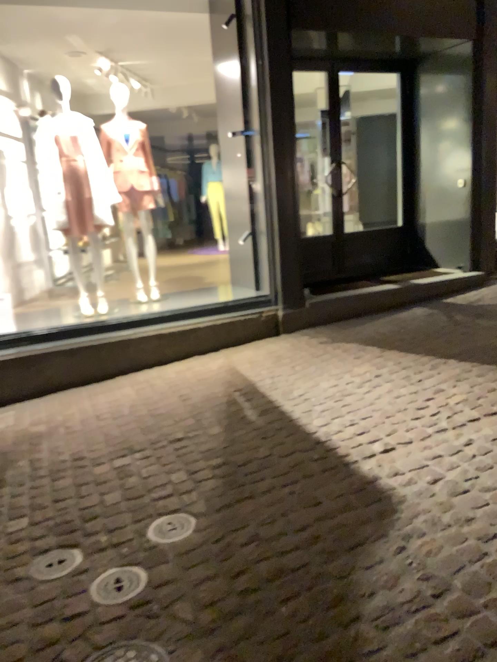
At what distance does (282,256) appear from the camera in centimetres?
479

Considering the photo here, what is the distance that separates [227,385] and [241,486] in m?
1.32

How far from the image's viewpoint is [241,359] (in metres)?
4.36

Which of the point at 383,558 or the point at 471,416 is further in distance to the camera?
the point at 471,416

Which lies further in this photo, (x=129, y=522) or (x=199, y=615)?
(x=129, y=522)

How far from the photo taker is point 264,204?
4746mm

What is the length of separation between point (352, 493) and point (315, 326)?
2.70 metres

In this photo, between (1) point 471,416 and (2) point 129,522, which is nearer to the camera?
(2) point 129,522

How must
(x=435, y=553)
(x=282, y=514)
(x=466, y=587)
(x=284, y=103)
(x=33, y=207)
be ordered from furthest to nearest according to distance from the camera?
(x=284, y=103), (x=33, y=207), (x=282, y=514), (x=435, y=553), (x=466, y=587)

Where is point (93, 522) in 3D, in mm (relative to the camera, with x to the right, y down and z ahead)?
(-677, 873, 2443)

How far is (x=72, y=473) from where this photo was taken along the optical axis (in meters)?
2.89

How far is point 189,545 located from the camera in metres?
2.20

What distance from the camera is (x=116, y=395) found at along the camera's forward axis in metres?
3.94

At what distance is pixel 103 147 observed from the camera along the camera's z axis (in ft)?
15.2

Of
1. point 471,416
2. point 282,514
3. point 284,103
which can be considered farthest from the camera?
point 284,103

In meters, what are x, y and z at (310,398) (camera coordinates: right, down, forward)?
(0.39, 0.46, 3.46)

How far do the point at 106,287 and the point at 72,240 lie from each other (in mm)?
511

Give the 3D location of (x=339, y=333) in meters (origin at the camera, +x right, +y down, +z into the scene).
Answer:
(0.76, 0.08, 4.62)

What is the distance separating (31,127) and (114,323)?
1.65 meters

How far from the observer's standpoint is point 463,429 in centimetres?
280

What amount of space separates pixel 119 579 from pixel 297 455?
1077mm

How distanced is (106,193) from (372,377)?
2.64 m

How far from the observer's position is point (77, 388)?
4.20 metres
